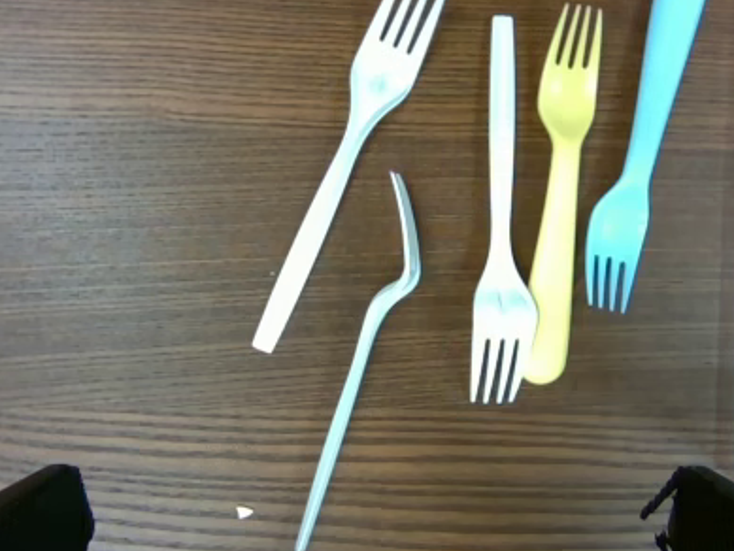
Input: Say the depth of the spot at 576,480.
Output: Around 0.270 m.
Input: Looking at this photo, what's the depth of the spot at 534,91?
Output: The spot at 534,91 sits about 0.264 m away.
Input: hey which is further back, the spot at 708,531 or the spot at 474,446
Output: The spot at 474,446 is the more distant one.
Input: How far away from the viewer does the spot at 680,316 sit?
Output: The depth is 0.271 m.
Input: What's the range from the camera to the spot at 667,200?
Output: Maybe 0.269 m.
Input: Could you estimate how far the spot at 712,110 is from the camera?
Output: About 0.270 m.
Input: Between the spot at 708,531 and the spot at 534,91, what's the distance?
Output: It comes to 0.216 m.
